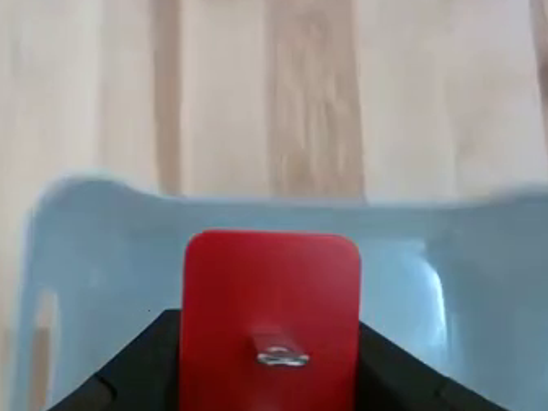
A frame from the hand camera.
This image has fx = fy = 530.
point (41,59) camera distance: 11 inches
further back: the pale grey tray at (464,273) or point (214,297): The pale grey tray at (464,273)
